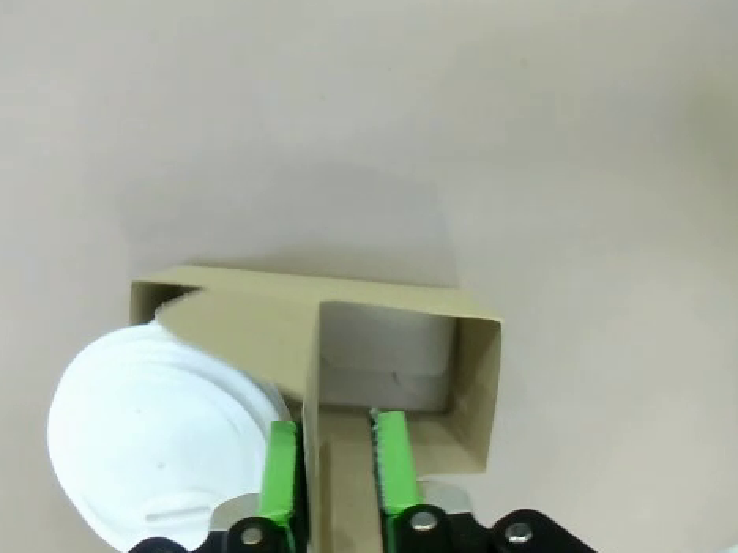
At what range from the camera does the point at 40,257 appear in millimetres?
329

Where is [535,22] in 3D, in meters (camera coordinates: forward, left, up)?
(0.334, -0.109, 0.163)

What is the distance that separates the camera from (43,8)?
1.002ft

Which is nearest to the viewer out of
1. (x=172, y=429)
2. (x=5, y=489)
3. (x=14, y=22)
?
(x=172, y=429)

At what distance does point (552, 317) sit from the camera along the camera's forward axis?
362 mm

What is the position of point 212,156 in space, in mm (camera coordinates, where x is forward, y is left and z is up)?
(330, 93, 73)

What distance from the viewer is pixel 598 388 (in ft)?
1.220

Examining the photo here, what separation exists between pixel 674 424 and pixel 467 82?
0.950 ft

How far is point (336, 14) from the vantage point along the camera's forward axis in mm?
324

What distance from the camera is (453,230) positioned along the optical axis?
34.8 centimetres

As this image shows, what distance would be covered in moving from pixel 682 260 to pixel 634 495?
0.594 feet

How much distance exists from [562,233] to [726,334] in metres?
0.165

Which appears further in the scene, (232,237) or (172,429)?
(232,237)

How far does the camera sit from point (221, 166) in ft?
1.088

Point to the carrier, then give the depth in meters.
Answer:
(478, 374), 0.310 meters

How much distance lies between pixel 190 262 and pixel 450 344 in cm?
16.5

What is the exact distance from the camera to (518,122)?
1.124 feet
